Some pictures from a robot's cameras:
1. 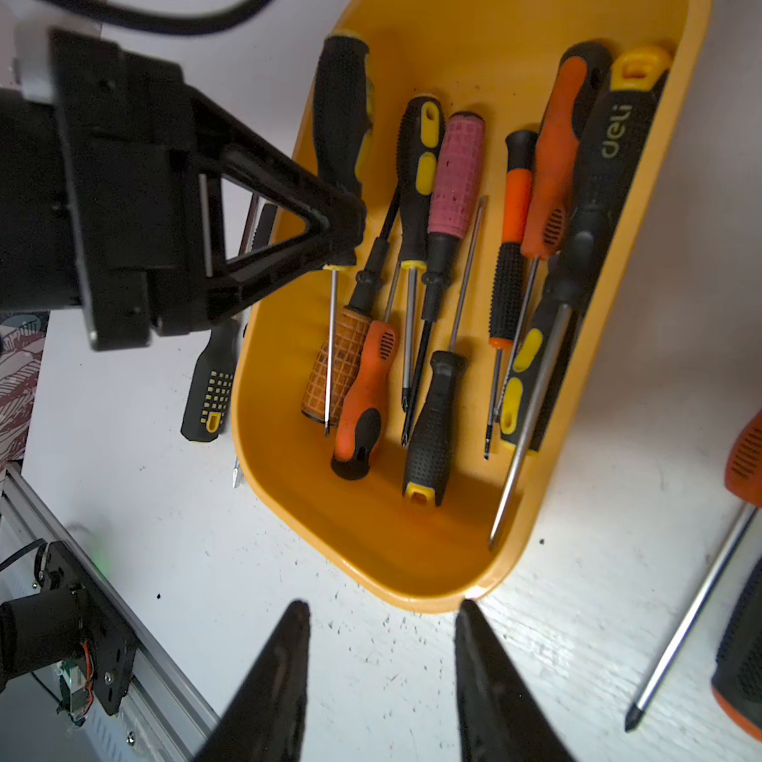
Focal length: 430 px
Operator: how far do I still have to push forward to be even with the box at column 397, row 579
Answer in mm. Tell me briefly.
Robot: Estimated 59 mm.
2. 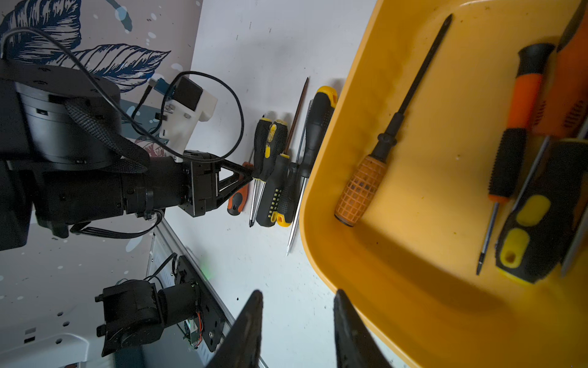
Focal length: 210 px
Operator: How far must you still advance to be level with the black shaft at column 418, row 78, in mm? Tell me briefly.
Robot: The black shaft at column 418, row 78 is 137 mm ahead.
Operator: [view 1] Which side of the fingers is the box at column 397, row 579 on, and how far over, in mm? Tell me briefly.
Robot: Should be 9 mm to the right.
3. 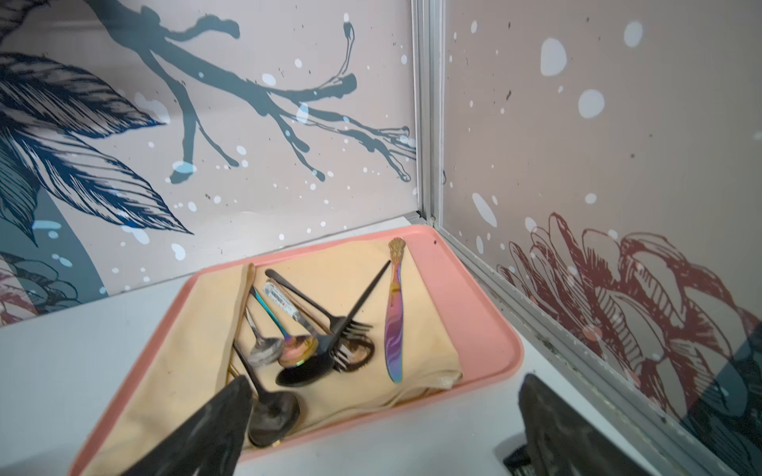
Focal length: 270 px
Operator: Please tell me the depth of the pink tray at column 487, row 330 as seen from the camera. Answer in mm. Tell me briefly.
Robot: Somewhere near 284 mm.
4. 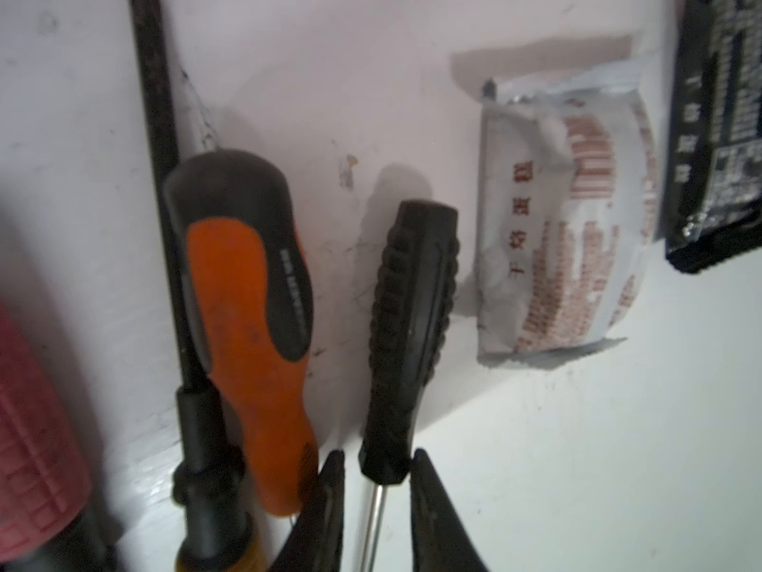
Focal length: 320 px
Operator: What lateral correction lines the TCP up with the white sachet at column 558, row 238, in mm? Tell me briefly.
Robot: Estimate: 44 mm to the right.
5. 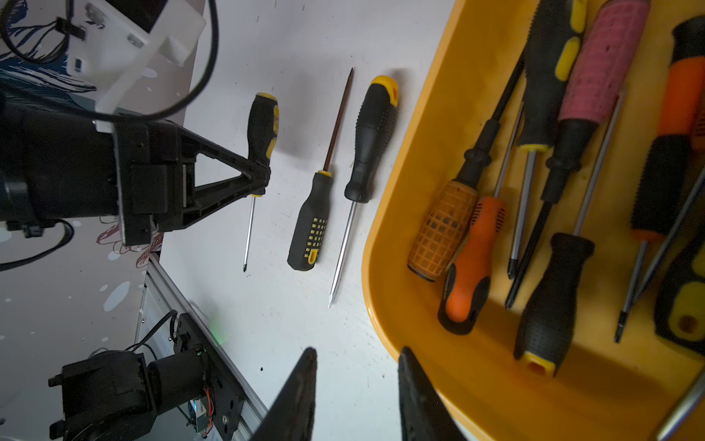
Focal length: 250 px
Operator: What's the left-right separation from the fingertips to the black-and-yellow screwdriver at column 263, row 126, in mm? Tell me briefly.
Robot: Around 73 mm to the left.
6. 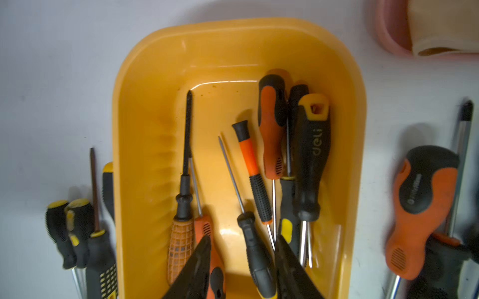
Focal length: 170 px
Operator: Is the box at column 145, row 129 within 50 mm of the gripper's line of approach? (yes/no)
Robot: No
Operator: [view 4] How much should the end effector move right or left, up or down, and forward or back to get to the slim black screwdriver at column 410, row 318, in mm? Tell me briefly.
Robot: Shift 8 mm to the right, 48 mm up and 1 mm forward.
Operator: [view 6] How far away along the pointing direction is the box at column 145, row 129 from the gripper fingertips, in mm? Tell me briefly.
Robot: Around 69 mm to go.
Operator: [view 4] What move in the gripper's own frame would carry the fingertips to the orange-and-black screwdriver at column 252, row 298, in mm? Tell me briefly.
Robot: You'd move 22 mm to the left, 59 mm up and 11 mm back.
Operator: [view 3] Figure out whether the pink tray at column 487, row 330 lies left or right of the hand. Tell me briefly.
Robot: My answer: right.
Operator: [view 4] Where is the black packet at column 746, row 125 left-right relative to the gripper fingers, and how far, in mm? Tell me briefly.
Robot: 102 mm to the right to line up with the black packet at column 746, row 125.
